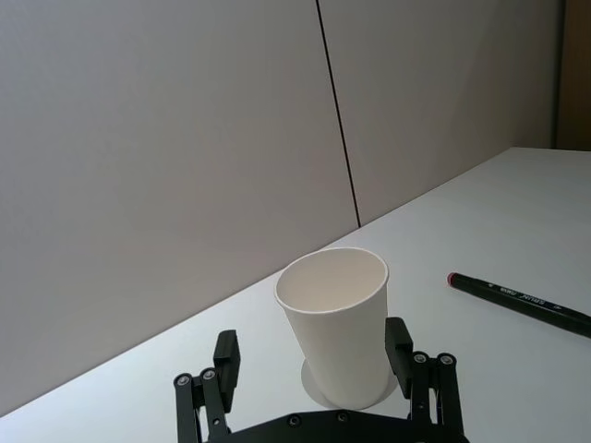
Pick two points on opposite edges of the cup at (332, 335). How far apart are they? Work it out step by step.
Actual span: about 12.6 cm
Endpoints: (331, 248), (334, 403)
Span in the image = sqrt((334 - 331)^2 + (403 - 248)^2) = 155 px
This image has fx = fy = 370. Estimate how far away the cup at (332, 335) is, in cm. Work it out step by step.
Depth = focal length * actual span / span in the image = 370 * 12.6 / 155 = 30.1 cm
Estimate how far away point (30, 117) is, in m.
0.33
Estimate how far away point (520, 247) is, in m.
0.44
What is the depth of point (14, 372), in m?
0.37
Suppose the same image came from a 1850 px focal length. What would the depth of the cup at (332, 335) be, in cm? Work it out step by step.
Depth = focal length * actual span / span in the image = 1850 * 12.6 / 155 = 150.4 cm
